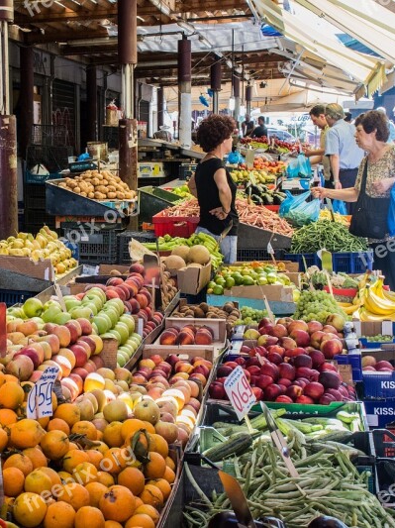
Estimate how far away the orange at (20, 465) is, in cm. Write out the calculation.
Edge pixels: (4, 461), (33, 469)
Physical span ~ 9.9 cm
Apparent span = sqrt((33 - 4)**2 + (469 - 461)**2) = 30 px
Focal length ~ 770 px
Distance from the camera = focal length * physical span / apparent span = 770 * 9.9 / 30 = 254.1 cm
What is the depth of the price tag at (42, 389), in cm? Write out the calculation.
Edge pixels: (47, 366), (37, 419)
Physical span ~ 19.8 cm
Apparent span = sqrt((47 - 37)**2 + (419 - 366)**2) = 54 px
Distance from the camera = focal length * physical span / apparent span = 770 * 19.8 / 54 = 282.3 cm
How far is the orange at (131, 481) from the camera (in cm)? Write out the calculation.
Edge pixels: (118, 473), (143, 489)
Physical span ~ 10.3 cm
Apparent span = sqrt((143 - 118)**2 + (489 - 473)**2) = 30 px
Distance from the camera = focal length * physical span / apparent span = 770 * 10.3 / 30 = 264.4 cm
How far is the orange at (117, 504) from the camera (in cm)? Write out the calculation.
Edge pixels: (118, 485), (118, 522)
Physical span ~ 12.1 cm
Apparent span = 522 - 485 = 37 px
Distance from the camera = focal length * physical span / apparent span = 770 * 12.1 / 37 = 251.8 cm
